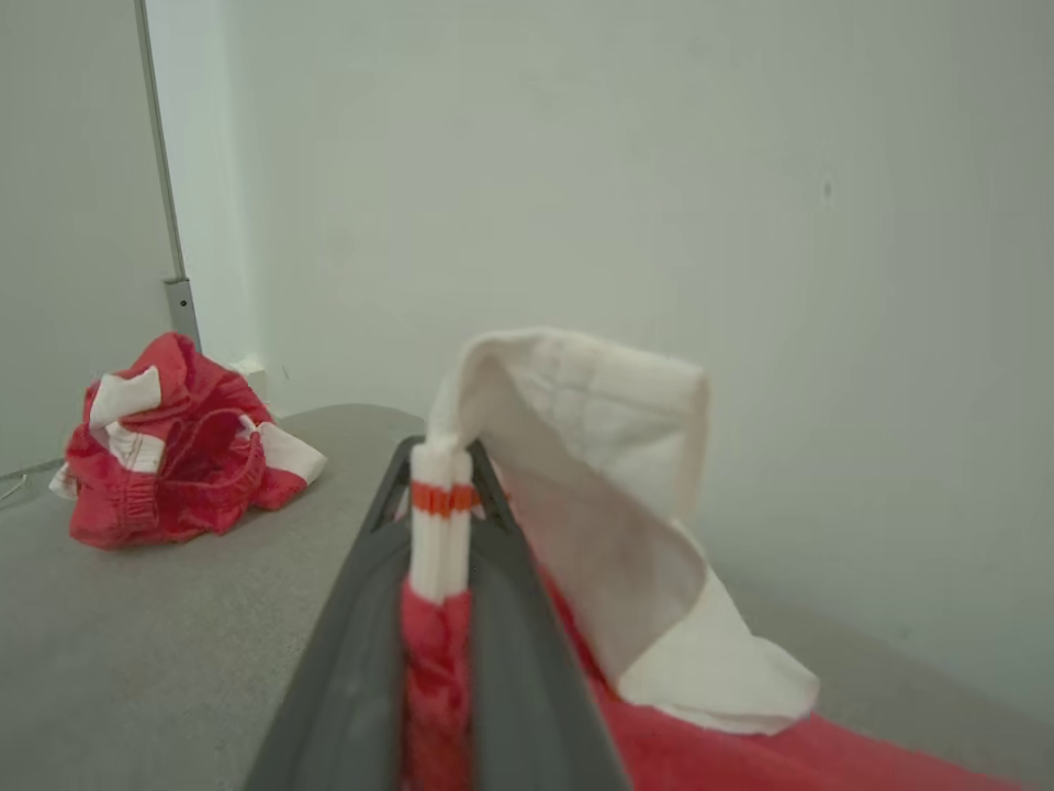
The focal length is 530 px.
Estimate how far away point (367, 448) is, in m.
0.49
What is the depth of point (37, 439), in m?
0.91
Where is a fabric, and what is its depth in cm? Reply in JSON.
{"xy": [182, 457], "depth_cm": 36.6}
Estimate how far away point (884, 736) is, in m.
0.24
